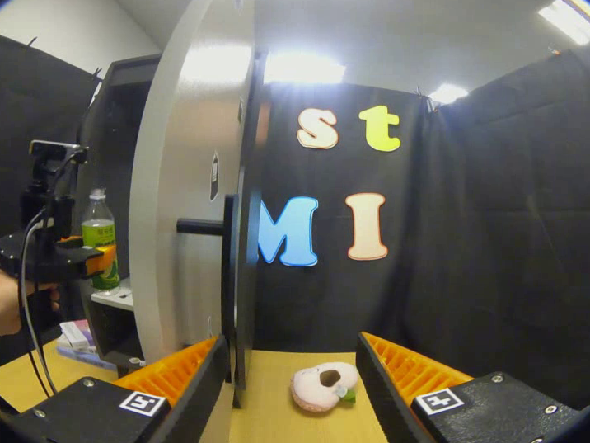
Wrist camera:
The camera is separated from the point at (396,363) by 4.1in.
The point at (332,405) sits 18.9in from the camera.
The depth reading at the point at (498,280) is 26.8in.
